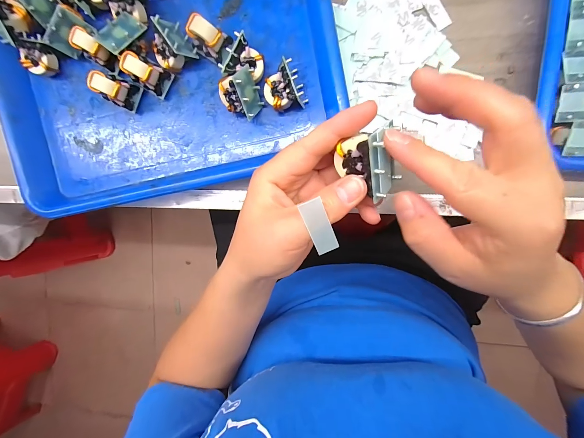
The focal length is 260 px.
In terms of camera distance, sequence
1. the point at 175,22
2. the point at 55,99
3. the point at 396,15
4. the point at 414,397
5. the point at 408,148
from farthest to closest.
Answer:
1. the point at 55,99
2. the point at 175,22
3. the point at 396,15
4. the point at 414,397
5. the point at 408,148

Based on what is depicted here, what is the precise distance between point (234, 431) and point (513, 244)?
7.63 inches

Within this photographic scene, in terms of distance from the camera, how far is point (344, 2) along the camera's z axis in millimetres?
233

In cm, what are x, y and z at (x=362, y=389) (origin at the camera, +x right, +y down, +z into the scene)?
(5.0, 12.0, 18.2)

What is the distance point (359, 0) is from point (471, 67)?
11.5cm

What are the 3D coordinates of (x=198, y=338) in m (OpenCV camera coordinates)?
(-0.085, 0.110, 0.238)

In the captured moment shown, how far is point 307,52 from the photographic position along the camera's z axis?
23.9cm

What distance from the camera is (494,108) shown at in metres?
0.111

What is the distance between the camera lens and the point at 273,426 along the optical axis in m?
0.163

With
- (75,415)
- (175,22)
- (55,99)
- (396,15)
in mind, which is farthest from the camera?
(75,415)

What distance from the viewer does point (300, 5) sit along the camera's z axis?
23.5 centimetres

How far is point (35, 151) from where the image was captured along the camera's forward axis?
27.0 centimetres

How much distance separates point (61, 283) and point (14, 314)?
0.225m

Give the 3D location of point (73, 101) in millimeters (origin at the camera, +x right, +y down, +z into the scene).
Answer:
(-230, -123, 273)

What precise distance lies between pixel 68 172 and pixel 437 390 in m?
0.395

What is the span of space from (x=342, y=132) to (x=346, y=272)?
0.229 m

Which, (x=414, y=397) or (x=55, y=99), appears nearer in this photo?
(x=414, y=397)

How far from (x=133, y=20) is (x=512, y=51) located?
1.104 ft

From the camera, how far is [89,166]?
279 millimetres

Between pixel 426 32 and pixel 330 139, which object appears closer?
pixel 330 139

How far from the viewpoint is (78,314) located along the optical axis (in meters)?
1.223

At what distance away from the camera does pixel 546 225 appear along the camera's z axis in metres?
0.115

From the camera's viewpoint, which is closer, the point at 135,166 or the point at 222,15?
the point at 222,15
